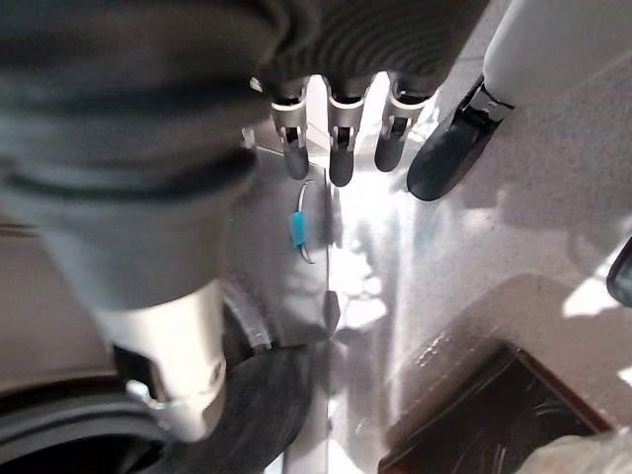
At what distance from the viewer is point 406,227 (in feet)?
1.74

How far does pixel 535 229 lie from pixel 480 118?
18.1 cm

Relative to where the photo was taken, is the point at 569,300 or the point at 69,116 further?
the point at 569,300

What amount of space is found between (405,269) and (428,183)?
0.478 ft

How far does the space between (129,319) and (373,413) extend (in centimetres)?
59.5

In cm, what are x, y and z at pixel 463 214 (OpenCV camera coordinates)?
(25.8, -5.9, 49.6)

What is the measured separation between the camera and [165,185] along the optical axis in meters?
0.06

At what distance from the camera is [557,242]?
448 mm

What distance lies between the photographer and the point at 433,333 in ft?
1.71

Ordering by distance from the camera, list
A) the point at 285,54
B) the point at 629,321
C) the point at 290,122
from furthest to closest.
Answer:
the point at 629,321, the point at 290,122, the point at 285,54

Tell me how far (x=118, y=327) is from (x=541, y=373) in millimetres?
542

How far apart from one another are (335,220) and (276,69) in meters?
0.51

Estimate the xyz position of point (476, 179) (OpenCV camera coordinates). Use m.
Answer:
(0.274, -0.114, 0.489)

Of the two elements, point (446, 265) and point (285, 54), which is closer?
point (285, 54)

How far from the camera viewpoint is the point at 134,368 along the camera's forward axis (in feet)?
0.31

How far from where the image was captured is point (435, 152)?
1.553 feet

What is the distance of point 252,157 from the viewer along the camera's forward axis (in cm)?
6.9

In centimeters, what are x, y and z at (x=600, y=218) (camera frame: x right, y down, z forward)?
(41.8, -4.6, 43.2)

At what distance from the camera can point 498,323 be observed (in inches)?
18.79

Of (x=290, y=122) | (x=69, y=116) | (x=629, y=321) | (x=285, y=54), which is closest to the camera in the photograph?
(x=69, y=116)

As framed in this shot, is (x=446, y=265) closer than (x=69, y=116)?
No

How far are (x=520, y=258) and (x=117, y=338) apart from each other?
0.54 m

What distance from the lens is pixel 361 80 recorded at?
7.9 cm
